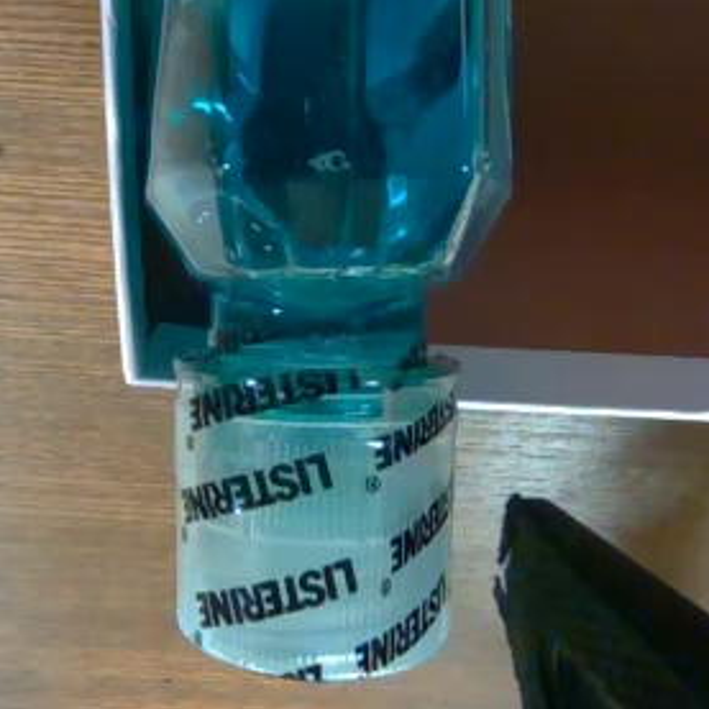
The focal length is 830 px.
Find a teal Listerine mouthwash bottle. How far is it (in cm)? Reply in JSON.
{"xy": [331, 108], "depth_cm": 7.8}
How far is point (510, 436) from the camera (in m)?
0.235
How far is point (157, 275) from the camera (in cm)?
11.3
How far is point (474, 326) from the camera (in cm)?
13.0
